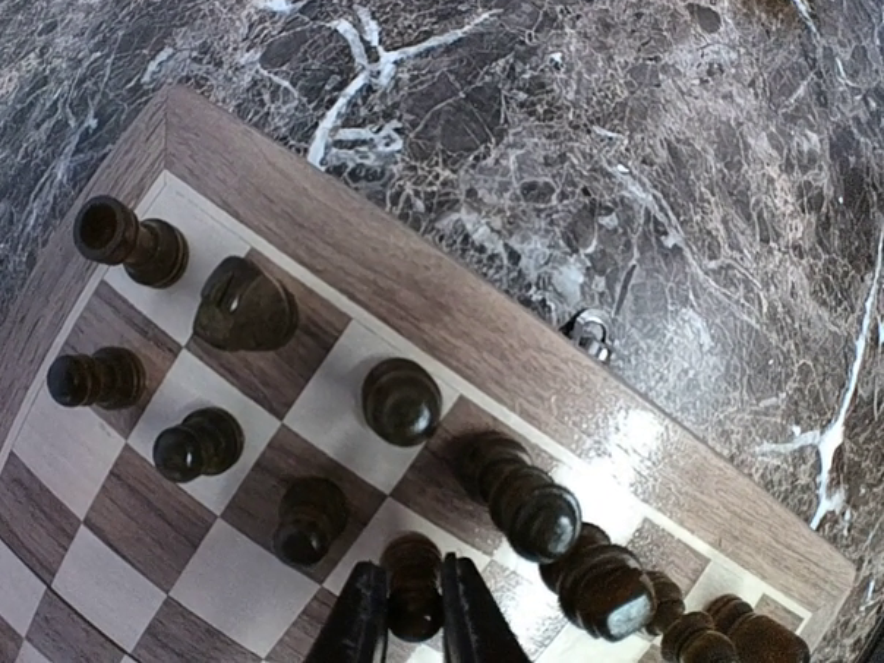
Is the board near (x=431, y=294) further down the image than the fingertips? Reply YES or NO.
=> NO.
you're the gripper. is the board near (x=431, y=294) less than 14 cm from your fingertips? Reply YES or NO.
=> YES.
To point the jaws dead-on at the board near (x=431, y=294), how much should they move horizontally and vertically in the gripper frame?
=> Right by 0.4 cm, then up by 4.3 cm.
